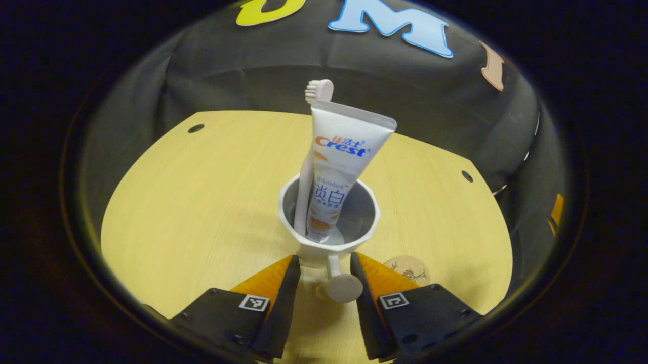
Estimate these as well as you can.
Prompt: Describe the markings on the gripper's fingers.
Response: Black-and-white square fiducial tags

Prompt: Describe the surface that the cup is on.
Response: A light wood-coloured tabletop

Prompt: For this photo, is the round coaster at pixel <407, 268> or the toothbrush at pixel <318, 91> closer to the camera?
Response: The toothbrush

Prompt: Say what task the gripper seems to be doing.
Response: Grasping or placing the cup

Prompt: The white toothpaste tube at pixel <339, 161> — depth? [mm]
Response: 97 mm

